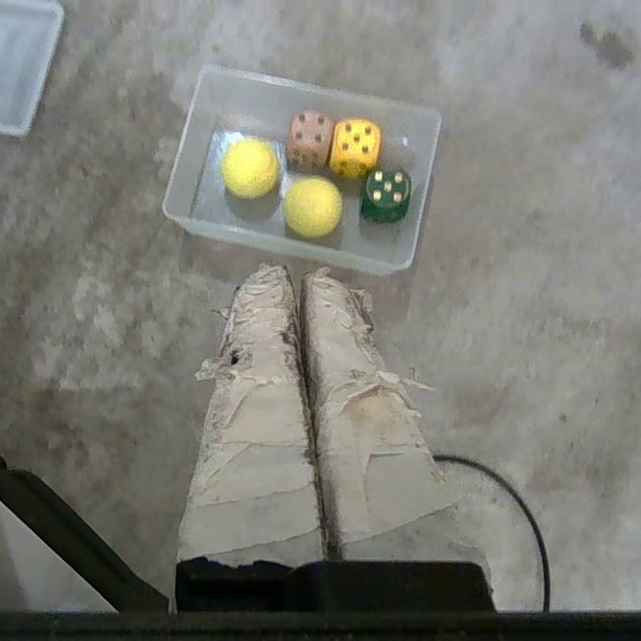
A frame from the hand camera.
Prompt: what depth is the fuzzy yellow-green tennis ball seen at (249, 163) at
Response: The camera's distance to the fuzzy yellow-green tennis ball seen at (249, 163) comes out to 620 mm.

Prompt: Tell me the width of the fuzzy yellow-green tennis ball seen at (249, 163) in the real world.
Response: To fit around the fuzzy yellow-green tennis ball seen at (249, 163), the fingers should spread 64 mm.

